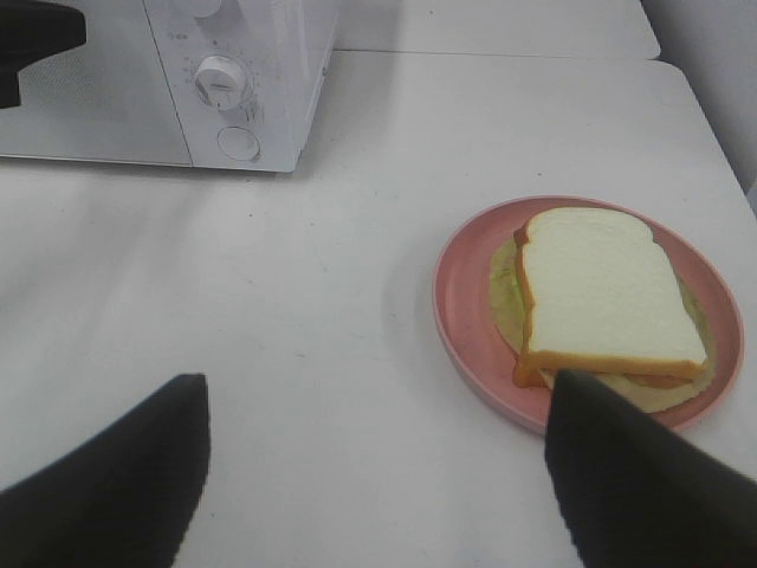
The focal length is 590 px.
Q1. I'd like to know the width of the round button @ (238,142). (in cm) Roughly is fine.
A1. 3 centimetres, roughly.

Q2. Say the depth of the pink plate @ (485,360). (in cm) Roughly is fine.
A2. 41 centimetres from the camera.

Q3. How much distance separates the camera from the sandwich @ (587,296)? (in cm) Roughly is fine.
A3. Somewhere near 39 centimetres.

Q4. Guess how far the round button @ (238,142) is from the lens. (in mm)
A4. That's 511 millimetres.

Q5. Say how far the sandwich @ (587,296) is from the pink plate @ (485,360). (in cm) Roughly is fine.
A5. Estimated: 8 centimetres.

